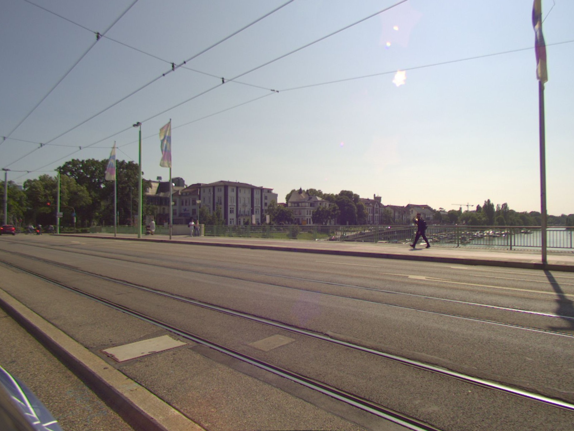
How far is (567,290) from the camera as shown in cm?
765

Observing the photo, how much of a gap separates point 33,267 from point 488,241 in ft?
62.4

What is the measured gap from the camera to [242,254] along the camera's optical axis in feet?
61.3

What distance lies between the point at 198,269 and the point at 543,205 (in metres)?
11.7

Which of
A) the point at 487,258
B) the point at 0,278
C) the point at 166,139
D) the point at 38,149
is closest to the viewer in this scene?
the point at 0,278

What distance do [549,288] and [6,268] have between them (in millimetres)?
15303

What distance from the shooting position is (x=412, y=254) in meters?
15.7

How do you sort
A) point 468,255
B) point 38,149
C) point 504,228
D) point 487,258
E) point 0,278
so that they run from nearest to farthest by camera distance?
point 0,278 → point 487,258 → point 468,255 → point 504,228 → point 38,149

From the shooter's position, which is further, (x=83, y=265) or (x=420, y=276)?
(x=83, y=265)

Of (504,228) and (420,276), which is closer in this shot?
(420,276)

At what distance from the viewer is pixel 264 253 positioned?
19.4 metres

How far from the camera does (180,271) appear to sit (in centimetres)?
1054

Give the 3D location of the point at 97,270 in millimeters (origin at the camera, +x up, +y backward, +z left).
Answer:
(-1606, -10937, 5606)

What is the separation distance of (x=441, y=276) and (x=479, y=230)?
938 cm

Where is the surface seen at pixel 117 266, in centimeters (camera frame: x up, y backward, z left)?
(-161, -1188, 546)

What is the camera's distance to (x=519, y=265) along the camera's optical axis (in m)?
12.0

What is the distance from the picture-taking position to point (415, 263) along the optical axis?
1383cm

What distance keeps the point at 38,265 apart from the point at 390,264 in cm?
1246

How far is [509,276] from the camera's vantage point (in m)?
9.86

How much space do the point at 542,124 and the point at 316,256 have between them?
416 inches

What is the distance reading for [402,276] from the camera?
992 centimetres

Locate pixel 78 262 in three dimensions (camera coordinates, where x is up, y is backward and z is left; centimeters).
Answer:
(-165, -1326, 748)
